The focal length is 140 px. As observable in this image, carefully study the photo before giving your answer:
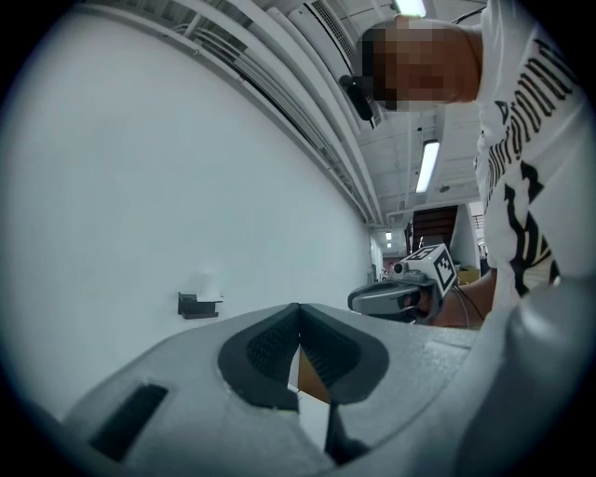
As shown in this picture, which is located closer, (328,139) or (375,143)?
(328,139)

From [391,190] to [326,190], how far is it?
1971mm

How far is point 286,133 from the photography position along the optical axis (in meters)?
1.22

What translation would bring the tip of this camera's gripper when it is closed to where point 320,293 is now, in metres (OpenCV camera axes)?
(0.223, 0.546, 1.301)

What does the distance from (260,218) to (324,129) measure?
44.45 inches

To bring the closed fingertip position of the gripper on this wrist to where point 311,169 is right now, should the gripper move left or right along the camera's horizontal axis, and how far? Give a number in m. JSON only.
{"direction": "right", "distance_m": 0.142}

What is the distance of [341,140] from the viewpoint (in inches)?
55.77

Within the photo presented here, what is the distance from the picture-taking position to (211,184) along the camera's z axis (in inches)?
24.75

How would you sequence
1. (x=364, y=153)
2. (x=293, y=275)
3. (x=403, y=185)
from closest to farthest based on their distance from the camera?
(x=293, y=275) < (x=364, y=153) < (x=403, y=185)

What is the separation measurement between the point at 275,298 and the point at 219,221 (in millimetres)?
606

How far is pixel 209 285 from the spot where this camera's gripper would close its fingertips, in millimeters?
621

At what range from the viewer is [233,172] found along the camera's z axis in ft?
2.42

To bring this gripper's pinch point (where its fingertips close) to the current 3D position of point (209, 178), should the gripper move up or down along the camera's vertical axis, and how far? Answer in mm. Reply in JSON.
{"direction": "up", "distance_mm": 355}

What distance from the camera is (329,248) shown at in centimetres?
169.6

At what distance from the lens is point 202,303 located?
481 mm

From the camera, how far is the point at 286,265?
1033 millimetres

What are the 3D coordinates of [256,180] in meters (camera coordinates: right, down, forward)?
(-0.283, -0.381, 0.882)

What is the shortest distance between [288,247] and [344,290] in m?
1.40

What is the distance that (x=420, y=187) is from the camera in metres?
1.99

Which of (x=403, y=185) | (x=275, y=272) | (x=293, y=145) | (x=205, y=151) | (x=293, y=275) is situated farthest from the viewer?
(x=403, y=185)

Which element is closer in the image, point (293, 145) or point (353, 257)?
point (293, 145)

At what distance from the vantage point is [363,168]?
173.7cm

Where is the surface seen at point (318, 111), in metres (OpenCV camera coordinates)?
(0.171, -1.130, 1.006)

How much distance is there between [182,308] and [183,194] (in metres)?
0.49

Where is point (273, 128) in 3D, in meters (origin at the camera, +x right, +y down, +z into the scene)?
(-0.229, -0.981, 1.067)

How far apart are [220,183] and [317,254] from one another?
1083 millimetres

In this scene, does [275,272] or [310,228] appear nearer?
[275,272]
